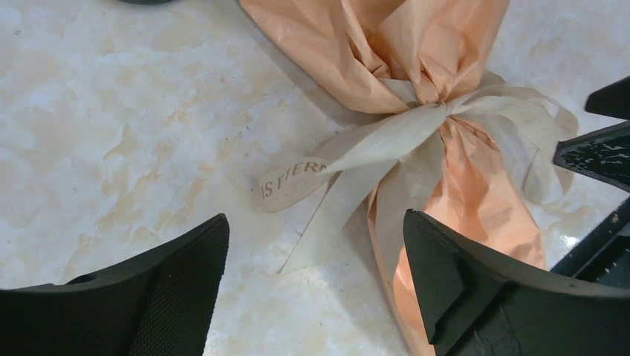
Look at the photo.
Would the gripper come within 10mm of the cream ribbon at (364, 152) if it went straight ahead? no
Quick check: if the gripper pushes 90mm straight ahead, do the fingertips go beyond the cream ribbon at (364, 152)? yes
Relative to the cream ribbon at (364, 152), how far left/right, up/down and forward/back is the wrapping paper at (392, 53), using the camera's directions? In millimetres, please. 21mm to the right; 67mm up; 20mm forward
